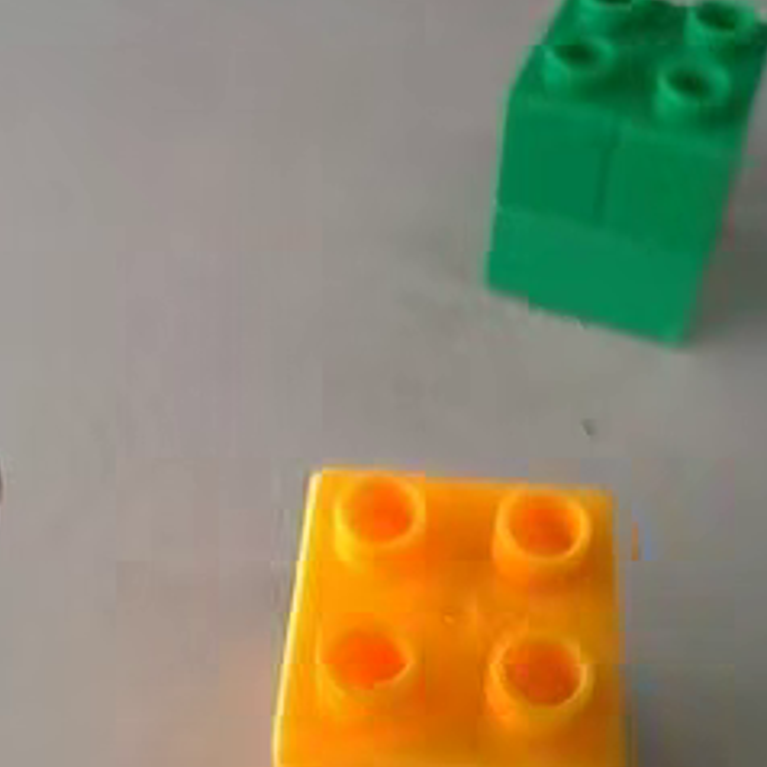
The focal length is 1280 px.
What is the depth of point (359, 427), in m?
0.173
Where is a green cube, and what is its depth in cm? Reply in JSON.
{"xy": [630, 159], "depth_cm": 16.8}
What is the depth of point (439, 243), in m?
0.195
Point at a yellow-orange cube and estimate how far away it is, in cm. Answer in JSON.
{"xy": [449, 684], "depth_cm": 11.3}
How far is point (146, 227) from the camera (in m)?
0.196
